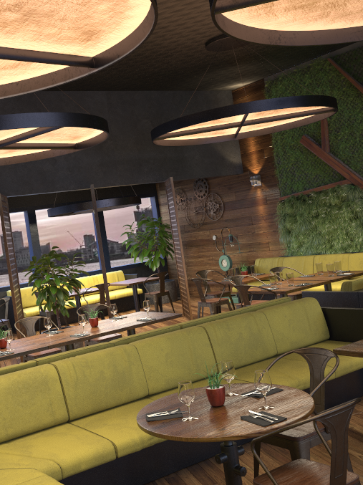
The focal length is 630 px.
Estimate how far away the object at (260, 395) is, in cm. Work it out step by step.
Opposite edges: (241, 396), (282, 390)
Physical span ≈ 25.2 cm
Apparent span = √((282 - 241)² + (396 - 390)²) = 41 px
Depth = focal length × physical span / apparent span = 630 × 25.2 / 41 = 387.2 cm
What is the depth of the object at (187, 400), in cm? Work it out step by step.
Opposite edges: (185, 381), (190, 421)
Physical span ≈ 21.9 cm
Apparent span = √((190 - 185)² + (421 - 381)²) = 40 px
Depth = focal length × physical span / apparent span = 630 × 21.9 / 40 = 344.9 cm
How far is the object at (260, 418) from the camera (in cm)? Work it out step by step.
Opposite edges: (240, 416), (286, 419)
Physical span ≈ 24.3 cm
Apparent span = √((286 - 240)² + (419 - 416)²) = 46 px
Depth = focal length × physical span / apparent span = 630 × 24.3 / 46 = 332.8 cm
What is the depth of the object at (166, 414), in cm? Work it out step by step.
Opposite edges: (146, 417), (182, 413)
Physical span ≈ 21.1 cm
Apparent span = √((182 - 146)² + (417 - 413)²) = 36 px
Depth = focal length × physical span / apparent span = 630 × 21.1 / 36 = 369.2 cm
